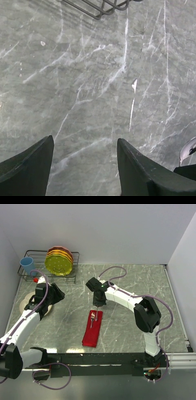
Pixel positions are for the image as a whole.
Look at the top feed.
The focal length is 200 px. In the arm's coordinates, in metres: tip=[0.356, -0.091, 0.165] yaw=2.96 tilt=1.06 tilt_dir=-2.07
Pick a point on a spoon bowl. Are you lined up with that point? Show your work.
Spoon bowl: at (191, 145)
Spot straight below the gripper: (37, 138)
Error right in the picture ~ 0.229 m
Error up in the picture ~ -0.009 m
Picture right, in the arm's axes = (cos(yaw), sin(yaw)) = (cos(2.96), sin(2.96)) = (-0.984, 0.181)
Picture up, in the arm's axes = (-sin(yaw), cos(yaw)) = (-0.181, -0.984)
Move = error right * picture right + error up * picture up = 0.229 * (-0.984, 0.181) + (-0.009) * (-0.181, -0.984) = (-0.224, 0.050) m
Goal = tip + move = (0.356, -0.091) + (-0.224, 0.050) = (0.132, -0.041) m
Length of the move = sqrt((-0.224)**2 + 0.050**2) = 0.230 m
Lined up (within 0.02 m)? 0.230 >= 0.02, so no
